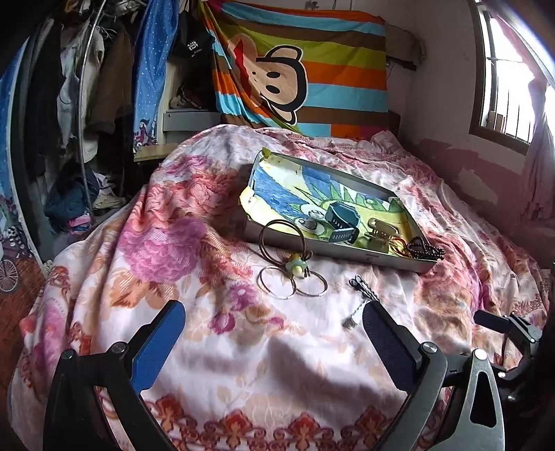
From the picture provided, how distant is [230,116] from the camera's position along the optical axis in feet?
3.53

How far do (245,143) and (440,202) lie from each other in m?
0.95

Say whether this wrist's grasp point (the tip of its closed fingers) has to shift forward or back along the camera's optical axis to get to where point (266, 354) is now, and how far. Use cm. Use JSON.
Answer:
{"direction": "forward", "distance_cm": 2.2}

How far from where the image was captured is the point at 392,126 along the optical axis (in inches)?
61.06

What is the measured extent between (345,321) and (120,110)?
1071 millimetres

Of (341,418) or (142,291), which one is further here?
(142,291)

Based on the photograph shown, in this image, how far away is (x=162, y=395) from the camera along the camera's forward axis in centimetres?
11.0

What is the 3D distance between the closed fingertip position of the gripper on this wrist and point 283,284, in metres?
0.11

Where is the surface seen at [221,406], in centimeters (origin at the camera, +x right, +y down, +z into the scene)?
(-3.8, 11.9, 11.7)

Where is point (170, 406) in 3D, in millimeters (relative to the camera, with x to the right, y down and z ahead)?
(-76, 120, 107)

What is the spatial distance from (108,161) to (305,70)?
4.873ft

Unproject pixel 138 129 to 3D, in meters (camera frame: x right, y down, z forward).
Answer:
(-0.641, -0.534, 0.759)

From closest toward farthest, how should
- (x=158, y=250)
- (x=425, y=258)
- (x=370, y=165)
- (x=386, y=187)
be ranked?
(x=158, y=250)
(x=425, y=258)
(x=386, y=187)
(x=370, y=165)

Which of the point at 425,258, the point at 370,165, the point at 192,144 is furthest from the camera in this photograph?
the point at 370,165

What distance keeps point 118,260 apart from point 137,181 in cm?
96.0

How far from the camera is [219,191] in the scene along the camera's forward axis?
0.37 metres

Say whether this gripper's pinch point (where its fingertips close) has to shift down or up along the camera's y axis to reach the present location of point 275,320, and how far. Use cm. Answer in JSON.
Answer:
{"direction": "down", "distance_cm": 3.2}

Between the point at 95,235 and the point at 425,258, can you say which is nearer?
the point at 95,235

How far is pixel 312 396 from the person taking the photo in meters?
0.13

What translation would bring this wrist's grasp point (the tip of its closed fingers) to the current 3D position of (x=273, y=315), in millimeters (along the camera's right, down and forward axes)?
(-1, 28, 45)

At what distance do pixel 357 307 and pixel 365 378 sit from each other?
112 millimetres

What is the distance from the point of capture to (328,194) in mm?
426

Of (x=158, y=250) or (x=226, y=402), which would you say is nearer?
(x=226, y=402)

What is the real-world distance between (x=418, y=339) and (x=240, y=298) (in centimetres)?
22.4

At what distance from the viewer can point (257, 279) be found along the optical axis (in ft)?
0.76

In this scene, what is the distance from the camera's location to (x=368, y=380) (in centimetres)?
12.9

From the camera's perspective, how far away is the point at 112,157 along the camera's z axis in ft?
2.77
